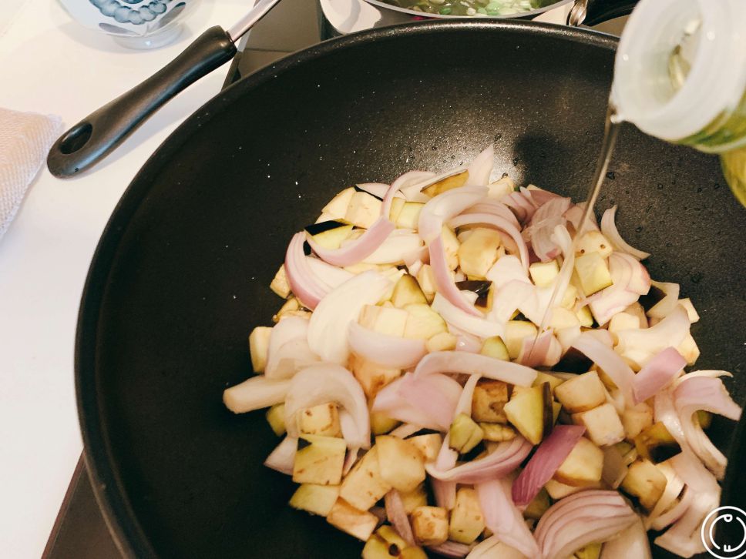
| lens-to-sliced onion at <475, 366> distance | 33.6 centimetres |
| the spot at <386, 417> z-depth | 33.9 centimetres |
| more distant: the spot at <720, 105> or the spot at <551, 459> | the spot at <551, 459> |
| the diced eggplant at <364, 482> camera depth | 31.8 centimetres |
| measured depth of the spot at <637, 402> | 33.8 centimetres |
